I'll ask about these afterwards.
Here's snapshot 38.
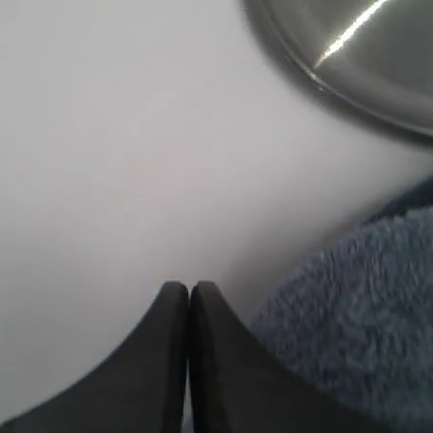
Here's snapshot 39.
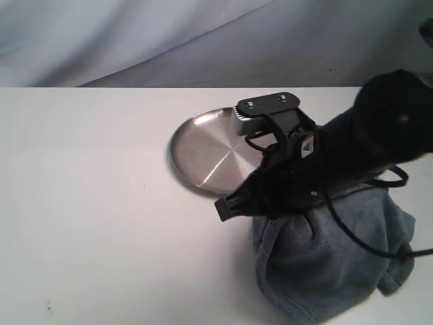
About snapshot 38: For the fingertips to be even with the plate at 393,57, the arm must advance 16 cm.
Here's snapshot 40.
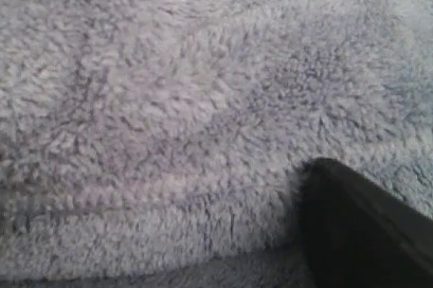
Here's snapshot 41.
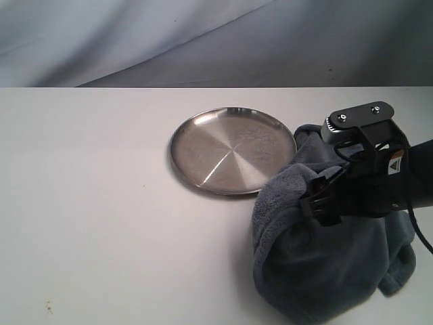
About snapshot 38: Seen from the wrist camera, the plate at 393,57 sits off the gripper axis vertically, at 6 cm up.
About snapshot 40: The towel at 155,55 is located 4 cm from the end effector's fingertips.
